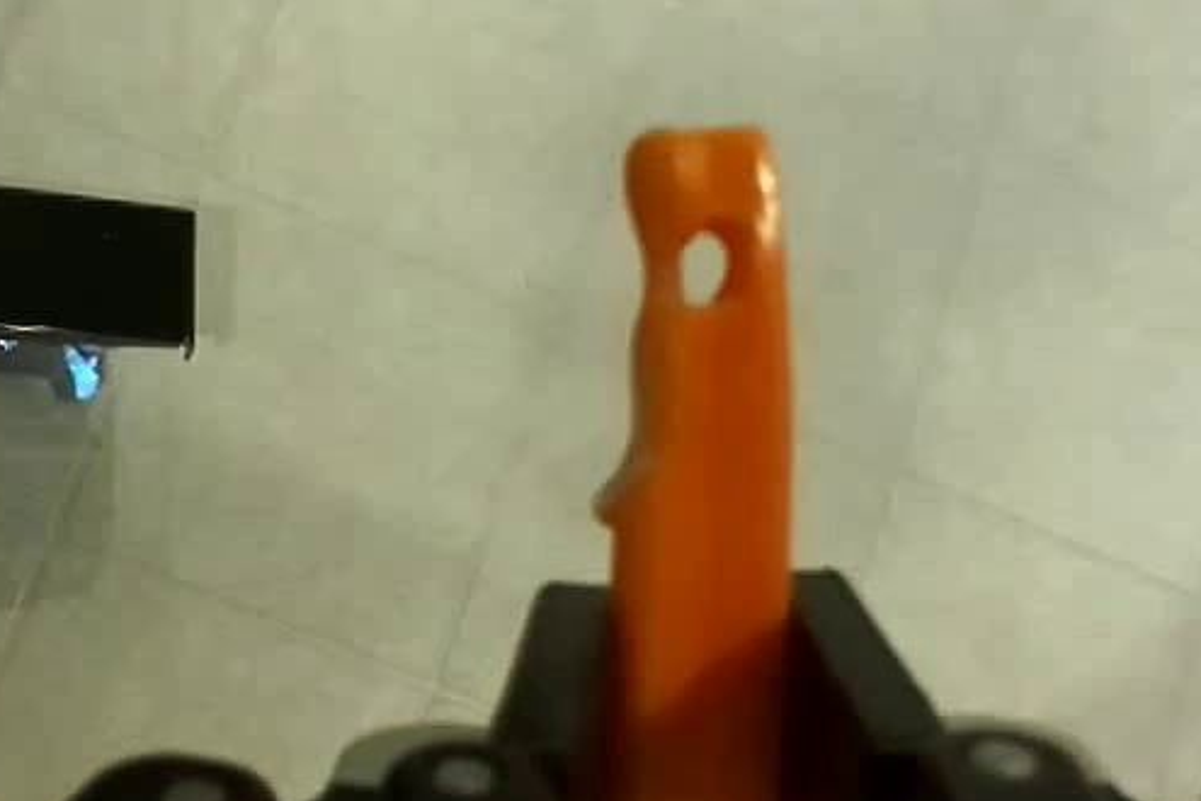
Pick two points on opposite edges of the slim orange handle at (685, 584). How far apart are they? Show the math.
Real size ≈ 1.6 cm
Edge pixels: (613, 583), (790, 587)
Size in the image = √((790 − 613)² + (587 − 583)²) = 177 px
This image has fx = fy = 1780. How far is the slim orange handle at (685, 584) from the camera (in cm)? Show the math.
Distance = focal length × real size ÷ size in the image = 1780 × 1.6 ÷ 177 = 16.1 cm
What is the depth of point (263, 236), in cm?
105.0
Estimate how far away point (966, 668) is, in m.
1.091
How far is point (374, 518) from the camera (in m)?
1.030
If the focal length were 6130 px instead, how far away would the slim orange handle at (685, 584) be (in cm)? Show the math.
Distance = focal length × real size ÷ size in the image = 6130 × 1.6 ÷ 177 = 55.4 cm
